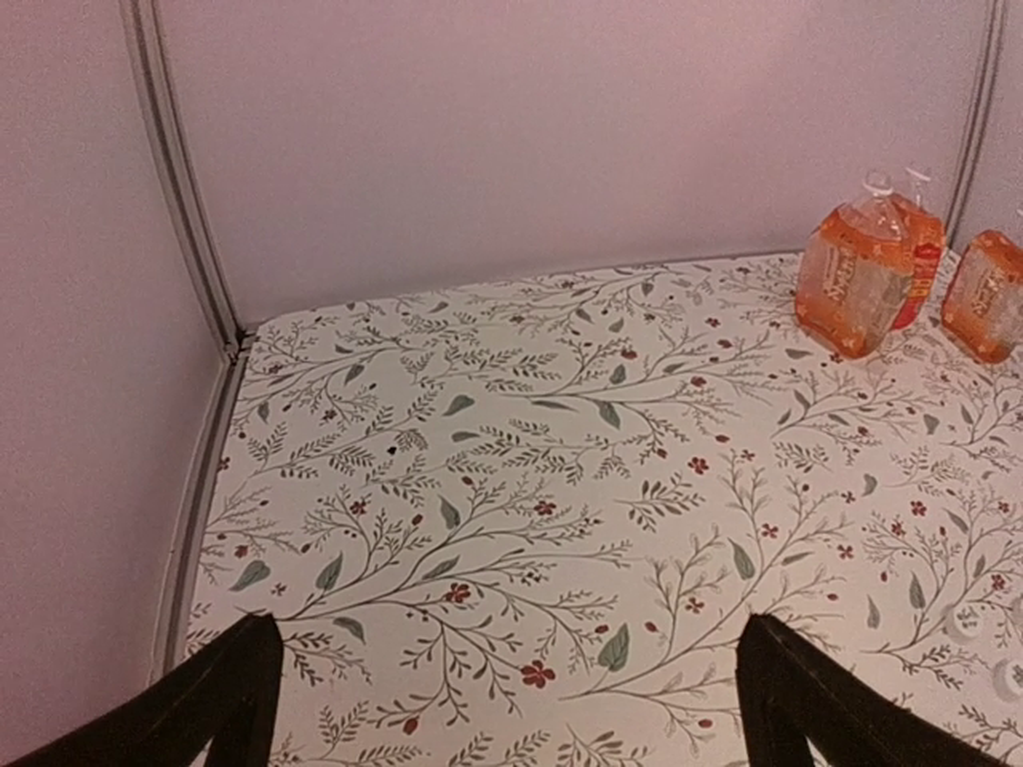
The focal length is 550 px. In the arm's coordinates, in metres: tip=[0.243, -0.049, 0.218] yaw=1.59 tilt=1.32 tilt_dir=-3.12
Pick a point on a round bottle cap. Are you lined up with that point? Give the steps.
Round bottle cap: pixel (956, 615)
Going straight down, the gripper lands: below the image
Error right in the image ≈ 0.316 m
Error up in the image ≈ 0.060 m
Image right, in the arm's axes = (cos(yaw), sin(yaw)) = (cos(1.59), sin(1.59)) = (-0.019, 1.000)
Image up, in the arm's axes = (-sin(yaw), cos(yaw)) = (-1.000, -0.019)
Move = error right × image right + error up × image up = 0.316 × (-0.019, 1.000) + 0.060 × (-1.000, -0.019) = (-0.066, 0.315) m
New position = tip + move = (0.243, -0.049) + (-0.066, 0.315) = (0.177, 0.266) m
Distance to move = √((-0.066)² + 0.315²) = 0.322 m
Lined up (within 0.02 m)? 0.322 ≥ 0.02, so no
